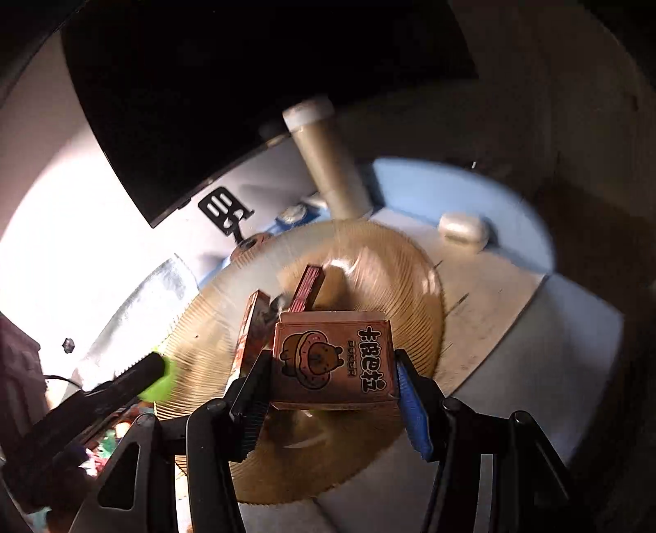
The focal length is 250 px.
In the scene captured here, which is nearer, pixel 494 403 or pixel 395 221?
pixel 494 403

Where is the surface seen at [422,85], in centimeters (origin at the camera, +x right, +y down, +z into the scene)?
(20.5, -45.7, 40.2)

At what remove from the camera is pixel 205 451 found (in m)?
0.052

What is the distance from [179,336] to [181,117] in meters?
0.297

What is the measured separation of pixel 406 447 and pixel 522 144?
0.973 metres

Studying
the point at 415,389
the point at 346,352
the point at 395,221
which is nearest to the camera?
the point at 415,389

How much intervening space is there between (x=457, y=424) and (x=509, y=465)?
24mm

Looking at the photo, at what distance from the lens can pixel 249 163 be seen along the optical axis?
426 millimetres

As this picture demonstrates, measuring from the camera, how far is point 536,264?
19.9 centimetres

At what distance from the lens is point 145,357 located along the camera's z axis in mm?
130

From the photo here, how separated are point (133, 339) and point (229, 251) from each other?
269mm

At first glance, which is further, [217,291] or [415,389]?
[217,291]

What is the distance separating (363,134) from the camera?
502mm

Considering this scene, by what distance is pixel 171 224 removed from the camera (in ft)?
1.308

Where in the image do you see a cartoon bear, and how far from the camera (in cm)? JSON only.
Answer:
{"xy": [331, 360], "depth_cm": 10.9}

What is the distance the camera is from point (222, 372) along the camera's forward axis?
24.6 cm

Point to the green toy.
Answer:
(161,389)

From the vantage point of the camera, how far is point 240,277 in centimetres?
29.0

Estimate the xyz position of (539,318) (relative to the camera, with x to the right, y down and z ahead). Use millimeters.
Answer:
(188, 27, 169)

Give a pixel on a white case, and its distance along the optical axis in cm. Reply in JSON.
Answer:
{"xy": [463, 231], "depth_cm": 23.7}
